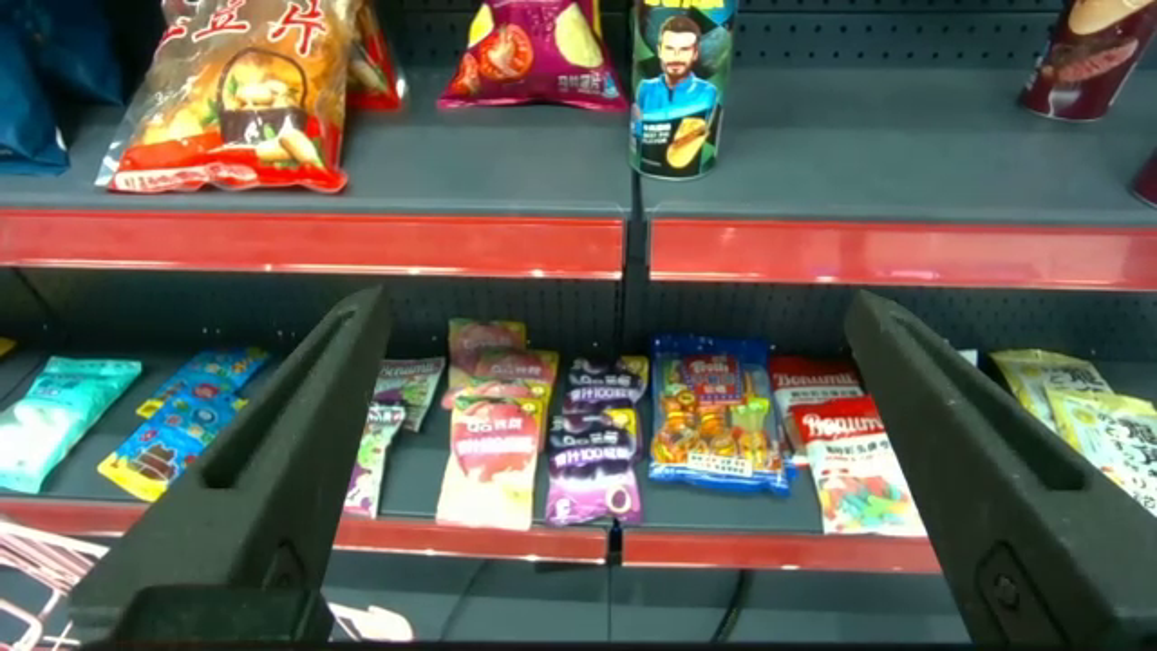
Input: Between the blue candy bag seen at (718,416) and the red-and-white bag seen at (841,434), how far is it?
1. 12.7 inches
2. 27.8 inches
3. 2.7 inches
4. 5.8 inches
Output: 4.
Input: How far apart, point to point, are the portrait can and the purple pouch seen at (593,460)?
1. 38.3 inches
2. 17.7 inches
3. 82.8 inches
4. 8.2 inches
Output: 2.
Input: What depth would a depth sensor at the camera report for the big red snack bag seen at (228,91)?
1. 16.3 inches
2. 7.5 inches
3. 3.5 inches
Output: 1.
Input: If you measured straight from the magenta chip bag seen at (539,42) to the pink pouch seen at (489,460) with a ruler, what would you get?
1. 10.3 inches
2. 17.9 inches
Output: 2.
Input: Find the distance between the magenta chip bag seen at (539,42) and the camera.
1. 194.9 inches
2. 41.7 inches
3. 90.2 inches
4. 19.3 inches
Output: 4.
